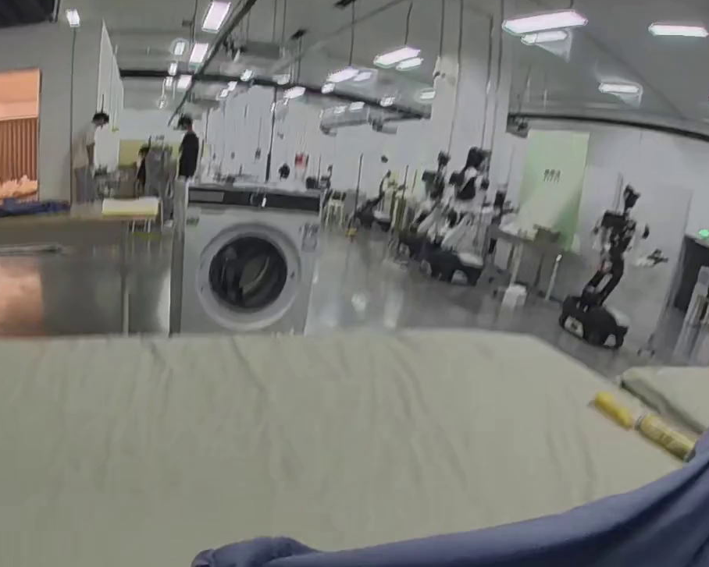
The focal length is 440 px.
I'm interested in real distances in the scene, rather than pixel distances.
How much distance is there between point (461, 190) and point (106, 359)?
494.5 centimetres

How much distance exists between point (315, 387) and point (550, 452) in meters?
0.43

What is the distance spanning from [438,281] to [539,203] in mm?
1848

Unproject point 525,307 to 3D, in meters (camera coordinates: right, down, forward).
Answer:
(1.943, 0.194, 4.878)

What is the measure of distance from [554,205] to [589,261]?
31.81 inches

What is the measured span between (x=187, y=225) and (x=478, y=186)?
4.04 meters

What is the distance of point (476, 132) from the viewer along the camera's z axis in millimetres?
7229

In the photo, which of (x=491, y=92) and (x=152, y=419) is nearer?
(x=152, y=419)

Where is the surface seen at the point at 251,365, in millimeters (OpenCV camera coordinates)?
(-190, 151, 795)

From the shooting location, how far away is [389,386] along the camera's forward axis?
0.82 m

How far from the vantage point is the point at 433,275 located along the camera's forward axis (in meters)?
5.21

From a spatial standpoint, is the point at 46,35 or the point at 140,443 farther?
the point at 46,35

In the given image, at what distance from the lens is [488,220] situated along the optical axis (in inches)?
211.83

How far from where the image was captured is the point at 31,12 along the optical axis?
424.3 centimetres

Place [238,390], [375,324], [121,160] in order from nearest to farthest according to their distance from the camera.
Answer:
[238,390] → [375,324] → [121,160]

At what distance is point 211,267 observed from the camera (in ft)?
5.98

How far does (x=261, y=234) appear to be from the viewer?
1868mm

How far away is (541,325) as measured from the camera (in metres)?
4.26

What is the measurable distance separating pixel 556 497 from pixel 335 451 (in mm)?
349

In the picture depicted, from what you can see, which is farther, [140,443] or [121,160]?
[121,160]

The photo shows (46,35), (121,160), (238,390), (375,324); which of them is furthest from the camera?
(121,160)

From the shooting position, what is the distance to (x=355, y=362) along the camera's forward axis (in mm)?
903

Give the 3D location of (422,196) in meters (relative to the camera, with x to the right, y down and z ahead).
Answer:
(1.091, -1.352, 6.935)
